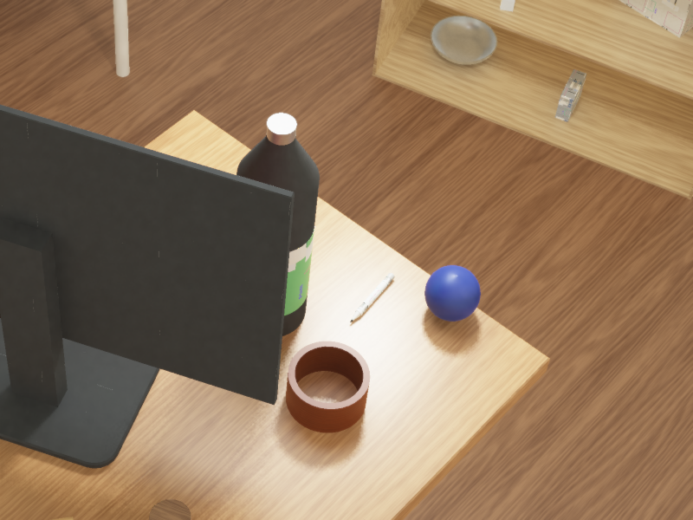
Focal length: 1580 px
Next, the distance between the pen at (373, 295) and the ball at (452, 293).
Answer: approx. 10 centimetres
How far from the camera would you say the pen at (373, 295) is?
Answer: approx. 186 centimetres
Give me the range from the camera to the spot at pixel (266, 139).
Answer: approx. 162 centimetres
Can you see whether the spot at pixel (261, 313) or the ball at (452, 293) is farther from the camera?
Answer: the ball at (452, 293)
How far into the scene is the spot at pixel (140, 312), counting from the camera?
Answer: approx. 159 centimetres
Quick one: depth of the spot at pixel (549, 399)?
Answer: approx. 291 centimetres
